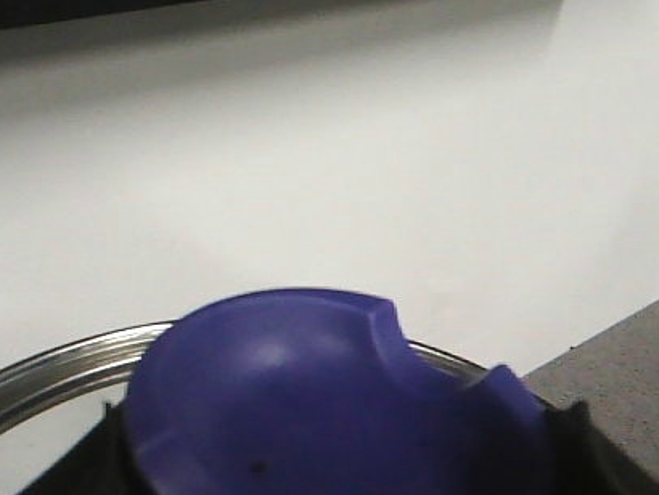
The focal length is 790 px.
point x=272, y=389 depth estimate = 12 centimetres
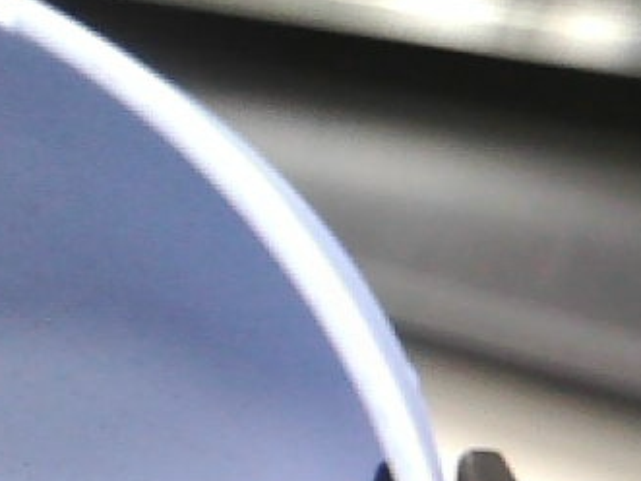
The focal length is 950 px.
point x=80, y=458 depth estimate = 16 centimetres
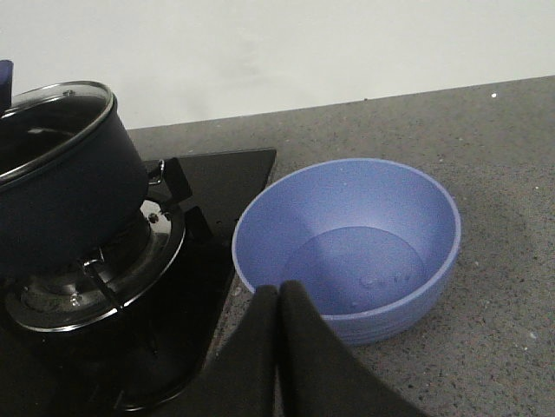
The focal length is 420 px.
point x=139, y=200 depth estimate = 36 centimetres
